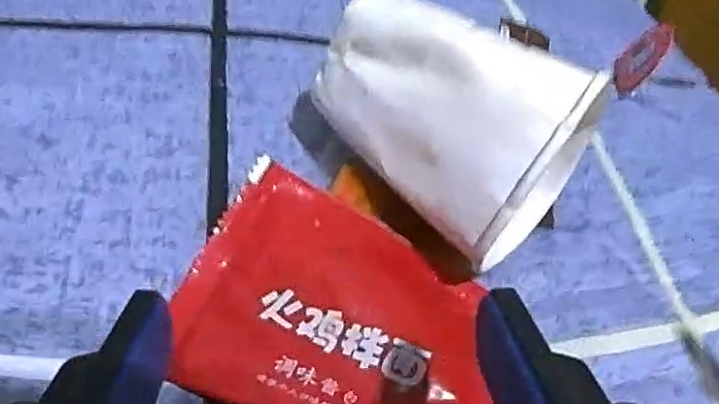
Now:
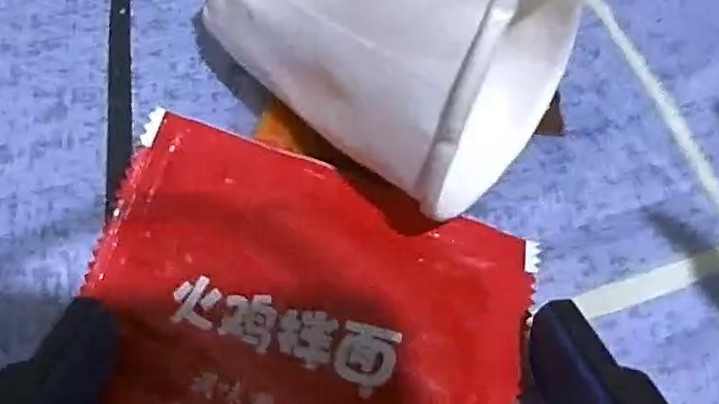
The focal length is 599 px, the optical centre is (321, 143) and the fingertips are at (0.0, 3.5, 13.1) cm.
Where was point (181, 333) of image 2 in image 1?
[267, 328]
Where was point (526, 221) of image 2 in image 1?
[519, 287]
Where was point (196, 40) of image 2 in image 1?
[290, 113]
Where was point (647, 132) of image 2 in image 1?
[618, 234]
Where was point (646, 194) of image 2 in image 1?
[612, 280]
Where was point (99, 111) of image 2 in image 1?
[201, 157]
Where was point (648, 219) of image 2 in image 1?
[611, 298]
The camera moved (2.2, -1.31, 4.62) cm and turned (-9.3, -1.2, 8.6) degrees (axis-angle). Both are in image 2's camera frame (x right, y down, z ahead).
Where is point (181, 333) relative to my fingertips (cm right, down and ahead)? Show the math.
Match in image 1: (267, 328)
Lens distortion: small
With the camera's turn undone = (267, 328) rotated by (9.3, 1.2, -8.6) degrees = (301, 231)
Disparity in x = 301 - 181 = 120 px
Pixels from centre = 301 - 321 = -20 px
Depth = (focal length · move right - pixels from centre · move ahead) / disparity = (599 · 2.2 - (-20) · 4.62) / 120 = (1317.8 - (-92.4)) / 120 = 1410.2 / 120 = 11.8 cm
Right of the camera ≈ -2.9 cm
Down from the camera ≈ 4.0 cm
From the fingertips = (right, down, depth) - fingertips = (-2.9, 4.0, 11.8) - (0.0, 3.5, 13.1) = (-2.9, 0.5, -1.3) cm
Would closing now pinch that exact spot? maybe
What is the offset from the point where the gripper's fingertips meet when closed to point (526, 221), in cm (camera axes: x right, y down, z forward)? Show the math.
Match in image 1: (519, 287)
Lens distortion: noticeable, but triangulation still works here
With the camera's turn undone = (519, 287) rotated by (9.3, 1.2, -8.6) degrees = (540, 157)
Disparity in y = 157 - 221 = -64 px
Pixels from centre = 157 - 143 = 14 px
Depth = (focal length · move down - pixels from centre · move ahead) / disparity = (599 · (-1.31) - 14 · 4.62) / (-64) = (-784.69 - 64.68) / (-64) = -849.37 / (-64) = 13.3 cm
Right of the camera ≈ 4.8 cm
Down from the camera ≈ 1.8 cm
From the fingertips = (right, down, depth) - fingertips = (4.8, 1.8, 13.3) - (0.0, 3.5, 13.1) = (4.8, -1.7, 0.2) cm
Would closing now pinch that exact spot? maybe
